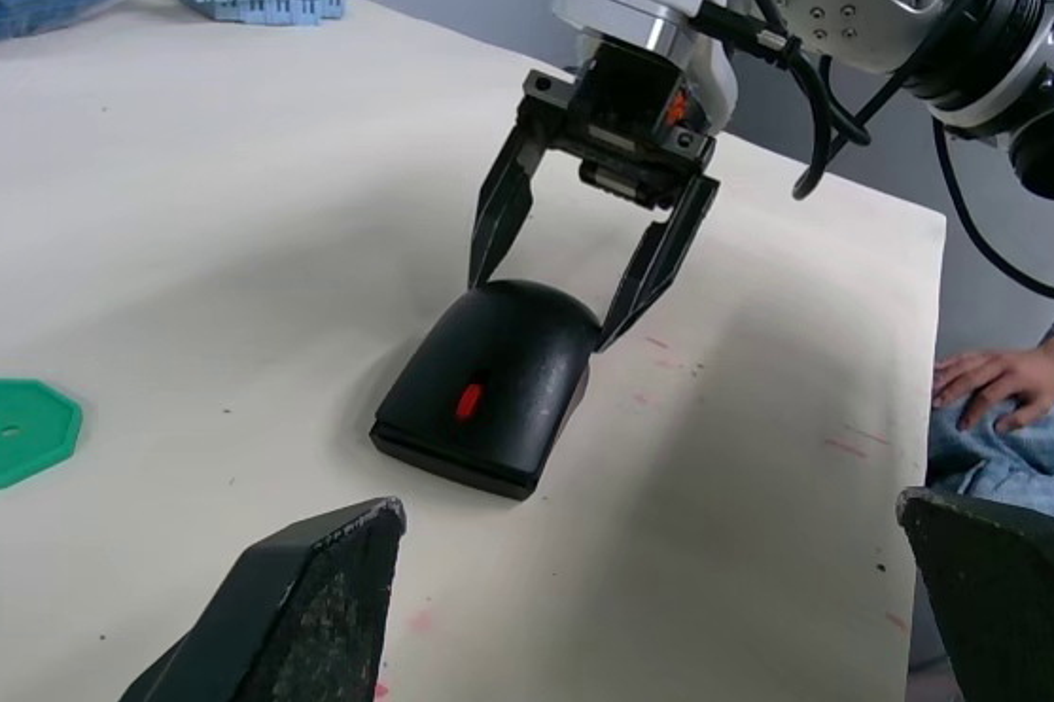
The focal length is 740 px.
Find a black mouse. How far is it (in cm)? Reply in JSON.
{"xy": [475, 411], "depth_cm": 25.3}
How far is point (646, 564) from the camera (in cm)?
24.0
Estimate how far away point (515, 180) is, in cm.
31.9
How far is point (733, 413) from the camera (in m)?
0.328
